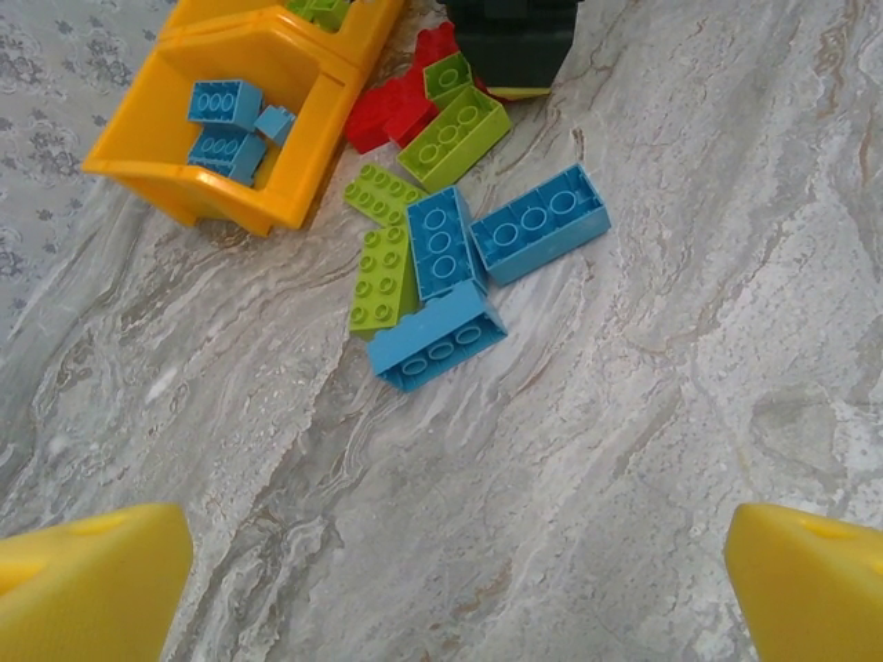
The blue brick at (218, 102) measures 3 cm across.
